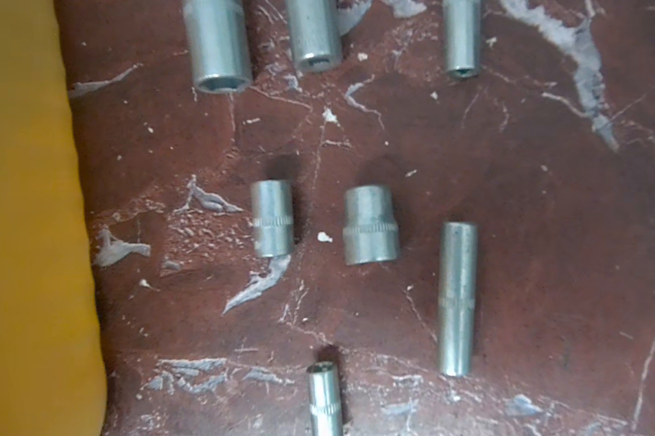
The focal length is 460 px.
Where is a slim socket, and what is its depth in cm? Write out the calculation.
Position in the image: (457, 303)
Edge pixels: (453, 376), (460, 223)
Span in the image = sqrt((460 - 453)^2 + (376 - 223)^2) = 153 px
True span: about 4.7 cm
Distance from the camera = focal length * true span / span in the image = 460 * 4.7 / 153 = 14.1 cm
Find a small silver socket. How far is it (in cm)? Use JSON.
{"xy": [274, 208], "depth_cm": 15.8}
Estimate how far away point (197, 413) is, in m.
0.180
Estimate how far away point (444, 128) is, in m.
0.158
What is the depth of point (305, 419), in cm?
17.2
